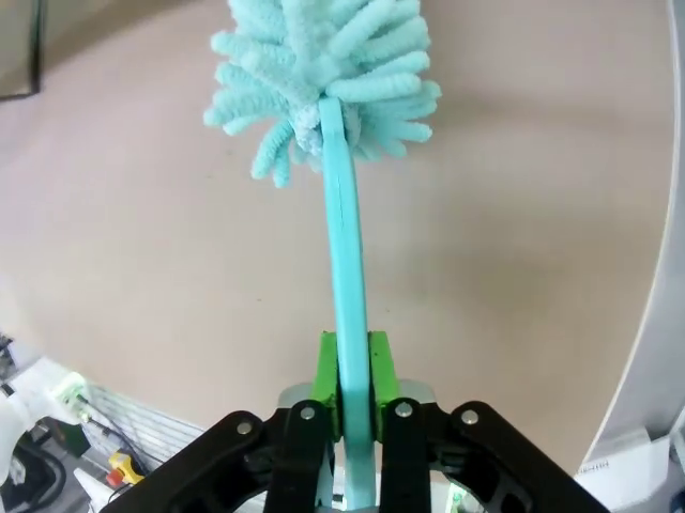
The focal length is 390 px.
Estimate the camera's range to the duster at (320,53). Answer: about 12.5 centimetres
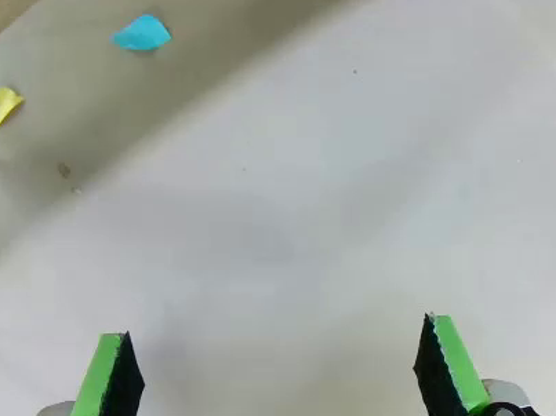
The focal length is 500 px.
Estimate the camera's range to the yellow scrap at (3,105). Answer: about 26.1 centimetres
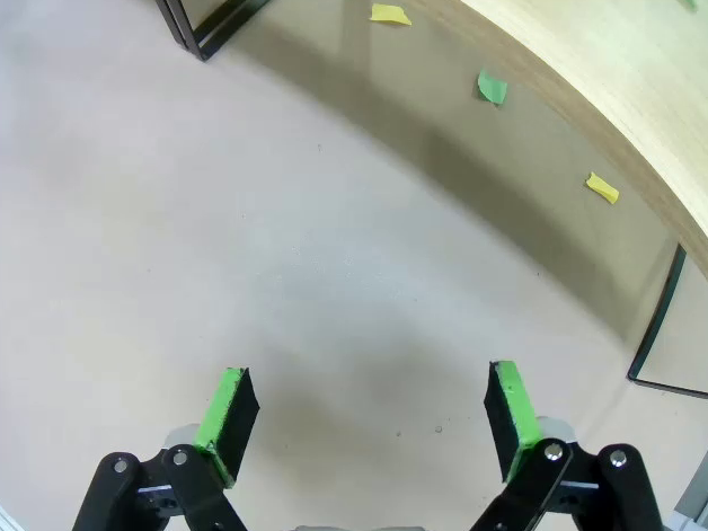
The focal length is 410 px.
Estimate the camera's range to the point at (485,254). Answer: about 25.4 centimetres
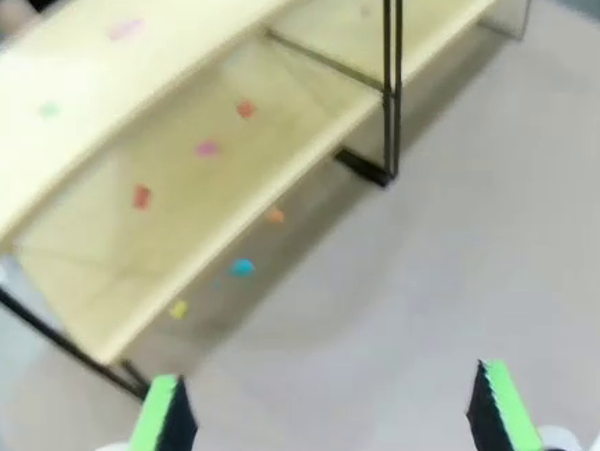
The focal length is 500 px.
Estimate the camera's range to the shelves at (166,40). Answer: about 32.9 centimetres
